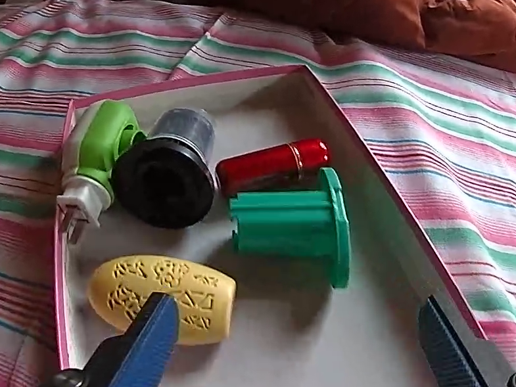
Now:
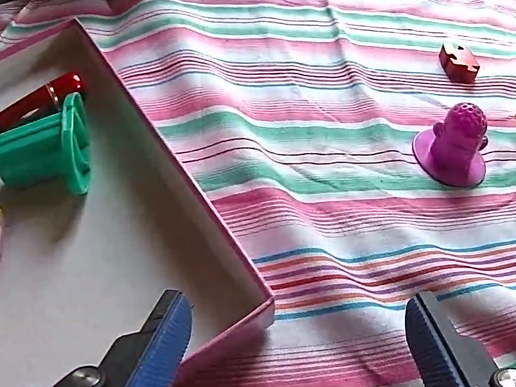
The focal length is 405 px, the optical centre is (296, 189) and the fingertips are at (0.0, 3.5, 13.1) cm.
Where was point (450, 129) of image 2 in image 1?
out of view
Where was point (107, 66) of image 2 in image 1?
[357, 142]
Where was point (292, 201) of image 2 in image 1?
out of view
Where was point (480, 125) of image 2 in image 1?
out of view
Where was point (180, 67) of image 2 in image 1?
[418, 161]
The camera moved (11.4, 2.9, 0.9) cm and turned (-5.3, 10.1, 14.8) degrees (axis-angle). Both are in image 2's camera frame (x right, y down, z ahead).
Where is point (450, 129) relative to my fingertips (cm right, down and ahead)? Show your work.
Same point in image 1: out of view, so can't triangulate
Depth ≈ 24.5 cm
Right of the camera ≈ 9.9 cm
Down from the camera ≈ -3.8 cm
Offset = (right, down, depth) - fingertips = (9.9, -3.8, 24.5) - (0.0, 3.5, 13.1) = (9.9, -7.3, 11.4) cm
Between the fingers? no
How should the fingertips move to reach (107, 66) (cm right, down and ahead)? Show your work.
Same point in image 1: (357, 142)
Lens distortion: too large to triangulate
Depth ≈ 24.4 cm
Right of the camera ≈ -12.9 cm
Down from the camera ≈ -8.3 cm
Offset = (right, down, depth) - fingertips = (-12.9, -8.3, 24.4) - (0.0, 3.5, 13.1) = (-12.9, -11.8, 11.3) cm
Between the fingers? no
